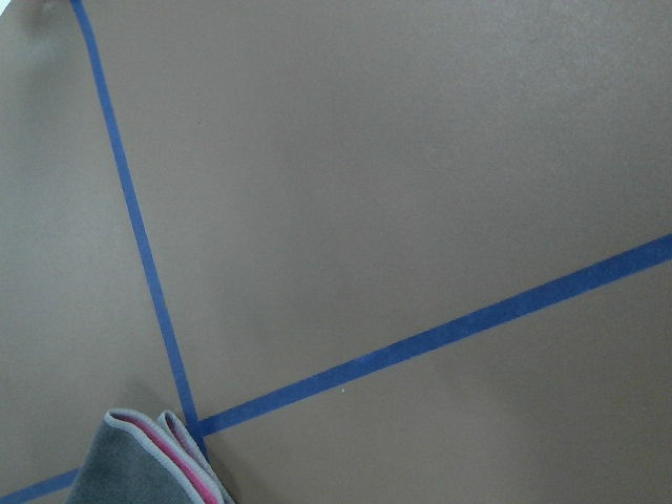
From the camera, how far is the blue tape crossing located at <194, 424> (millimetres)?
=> I'd estimate 305 millimetres.
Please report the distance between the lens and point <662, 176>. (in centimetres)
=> Roughly 21 centimetres from the viewpoint.
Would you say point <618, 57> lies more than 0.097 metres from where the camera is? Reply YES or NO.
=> YES
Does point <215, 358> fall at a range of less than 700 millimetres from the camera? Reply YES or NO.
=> YES
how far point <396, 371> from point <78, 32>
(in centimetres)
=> roughly 37 centimetres
